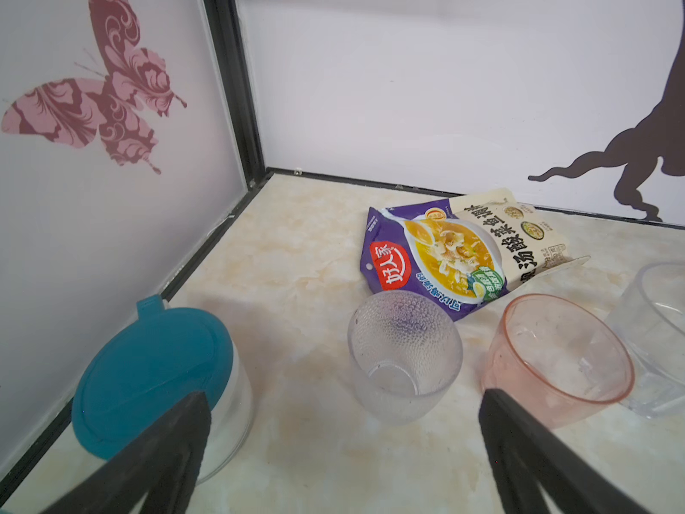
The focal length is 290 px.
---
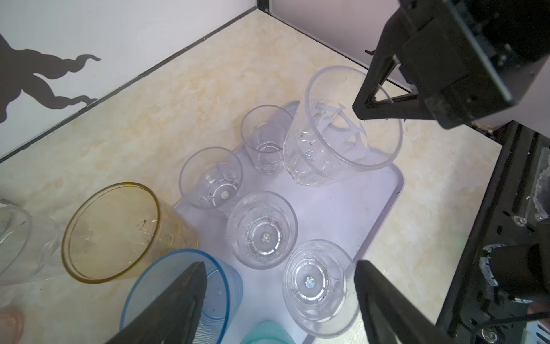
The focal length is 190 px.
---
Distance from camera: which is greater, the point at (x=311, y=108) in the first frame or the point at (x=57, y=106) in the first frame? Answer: The point at (x=311, y=108) in the first frame
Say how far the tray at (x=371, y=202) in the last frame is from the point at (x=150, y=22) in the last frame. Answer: 24.2 in
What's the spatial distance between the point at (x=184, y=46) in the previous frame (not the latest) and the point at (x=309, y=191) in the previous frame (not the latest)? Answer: 9.2 in
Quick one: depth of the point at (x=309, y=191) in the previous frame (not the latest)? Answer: 17.9 in
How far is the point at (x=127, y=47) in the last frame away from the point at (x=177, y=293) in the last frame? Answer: 22.6 in
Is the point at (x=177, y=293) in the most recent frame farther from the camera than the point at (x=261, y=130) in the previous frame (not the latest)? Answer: Nope
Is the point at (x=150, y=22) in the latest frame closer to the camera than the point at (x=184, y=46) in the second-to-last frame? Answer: Nope
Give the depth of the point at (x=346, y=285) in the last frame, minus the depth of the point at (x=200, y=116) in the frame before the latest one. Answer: -4.7 in
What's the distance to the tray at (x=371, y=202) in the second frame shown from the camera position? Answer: 13.1 in
